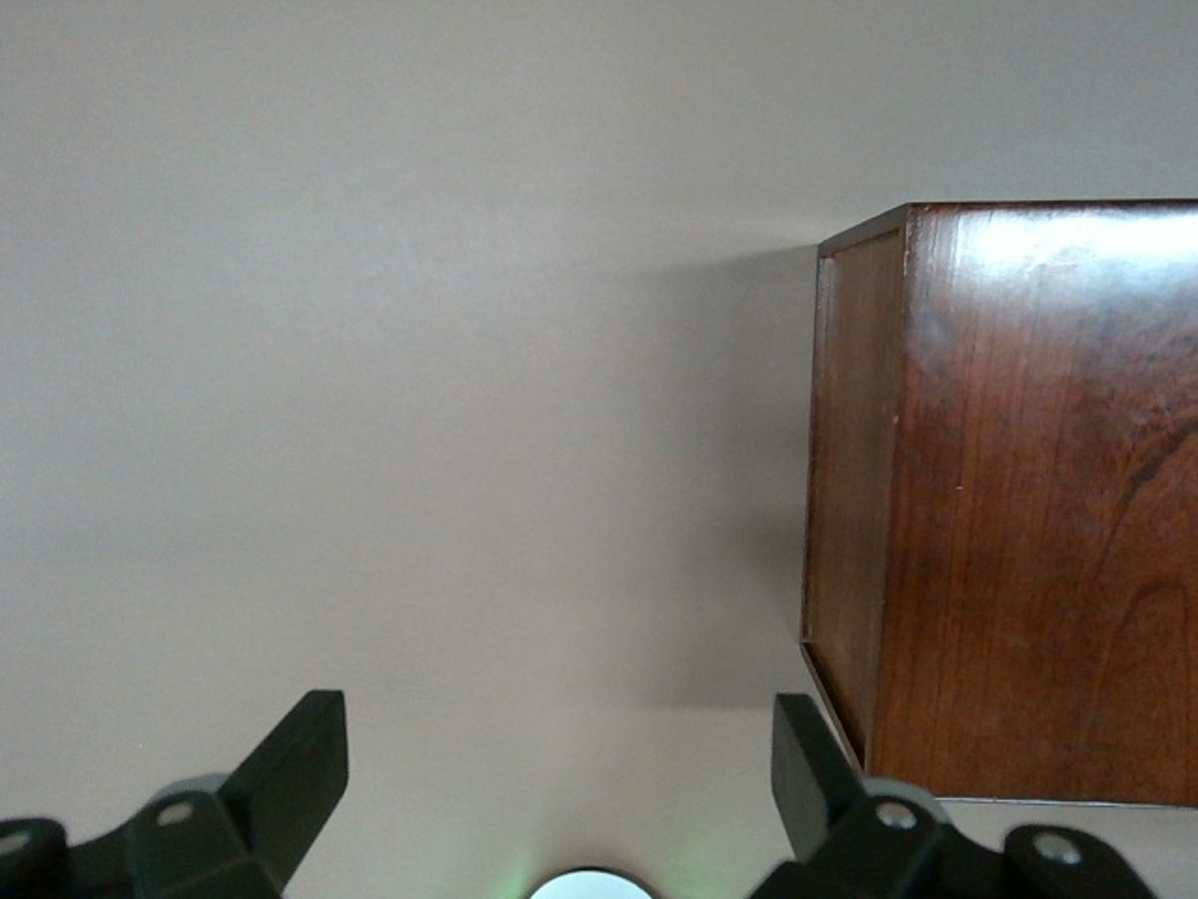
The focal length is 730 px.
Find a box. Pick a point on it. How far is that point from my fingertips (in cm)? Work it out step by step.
Where the fingertips would meet: pixel (559, 732), depth ≈ 16.4 cm
Box: pixel (1011, 489), depth ≈ 39.4 cm
Ahead = object depth - fingertip depth = 39.4 - 16.4 = 23.0 cm
Right of the fingertips ≈ 23.3 cm
Down from the fingertips ≈ -4.5 cm
Distance = sqrt(ahead^2 + right^2 + down^2) = sqrt(23.0^2 + 23.3^2 + (-4.5)^2) = 33.0 cm
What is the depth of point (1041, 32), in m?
0.539
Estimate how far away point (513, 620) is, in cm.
65.2
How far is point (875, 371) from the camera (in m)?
0.430
